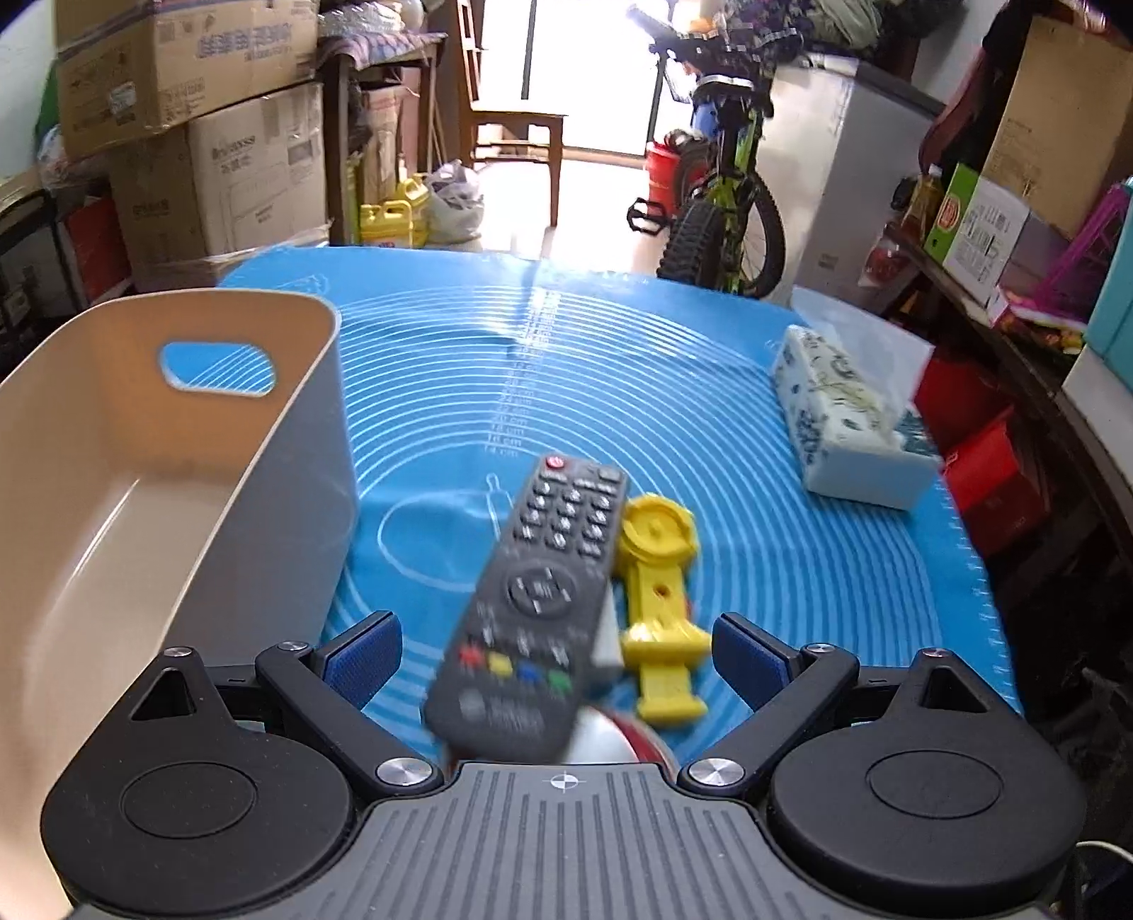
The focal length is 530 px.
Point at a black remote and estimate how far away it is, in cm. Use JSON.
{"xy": [513, 675], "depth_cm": 16.7}
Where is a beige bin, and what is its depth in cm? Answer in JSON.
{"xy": [163, 515], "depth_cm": 24.4}
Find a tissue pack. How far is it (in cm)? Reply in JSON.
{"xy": [851, 449], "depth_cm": 28.0}
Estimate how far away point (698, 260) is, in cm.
54.8
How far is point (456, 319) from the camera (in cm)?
40.4
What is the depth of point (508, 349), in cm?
38.1
